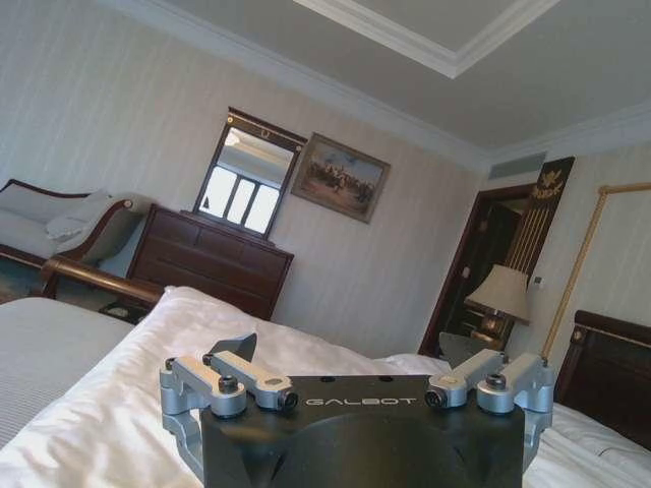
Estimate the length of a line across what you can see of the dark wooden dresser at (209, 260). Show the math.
Actual size ≈ 113.1 cm
Edges: (141, 240), (282, 283)
Size in pixels = √((282 - 141)² + (283 - 240)²) = 147 px
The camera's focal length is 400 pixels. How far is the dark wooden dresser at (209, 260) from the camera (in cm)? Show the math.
Distance = focal length × actual size / size in pixels = 400 × 113.1 / 147 = 307.8 cm
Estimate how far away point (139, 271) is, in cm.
306.4
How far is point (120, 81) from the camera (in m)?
3.385
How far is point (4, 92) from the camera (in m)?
3.227
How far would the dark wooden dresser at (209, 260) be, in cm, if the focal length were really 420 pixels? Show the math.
Distance = focal length × actual size / size in pixels = 420 × 113.1 / 147 = 323.1 cm
